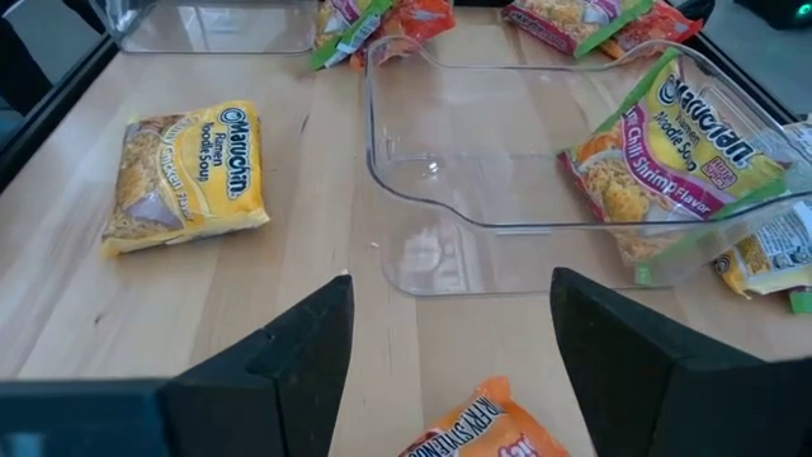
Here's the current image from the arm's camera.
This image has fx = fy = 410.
If you convert top-origin pixel y to y-up coordinates using y' = height - y, which has the larger y', the yellow packet located at (190,169) or the orange-red noodle packet located at (489,429)?
=> the yellow packet
On a centred gripper, which side is a bumper pad against the yellow packet located at (190,169) least needed, right or left?
=> right
Which border of the image, right or left, is nearer to the yellow packet located at (190,169)?
=> left
Rebuilding this photo as paper cutout layers, should the orange-red noodle packet located at (489,429) be placed behind the yellow packet located at (190,169)?
=> no
